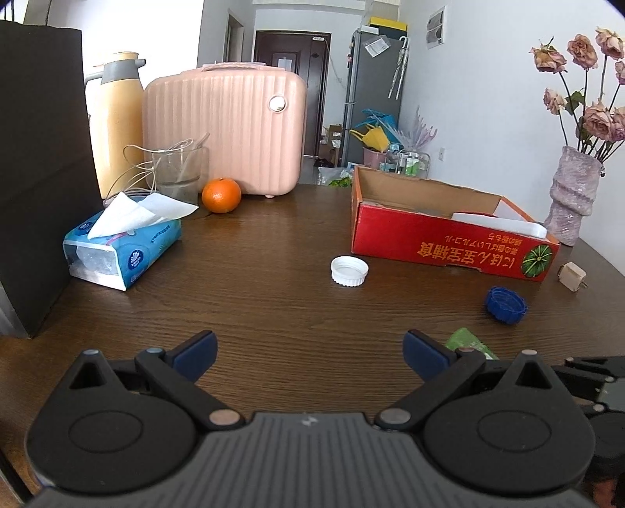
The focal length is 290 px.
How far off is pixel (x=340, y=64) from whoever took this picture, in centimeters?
378.0 cm.
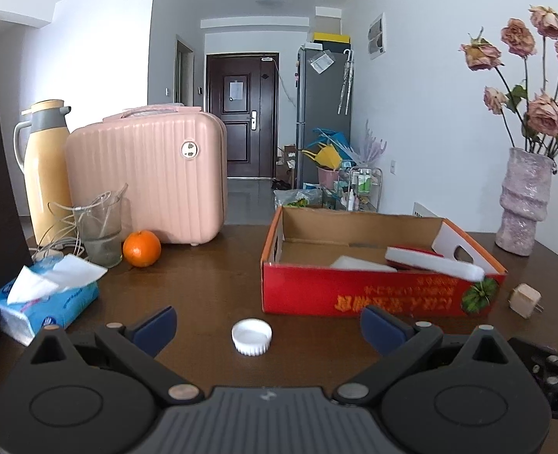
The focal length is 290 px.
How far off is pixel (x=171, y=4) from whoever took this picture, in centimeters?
236.6 cm.
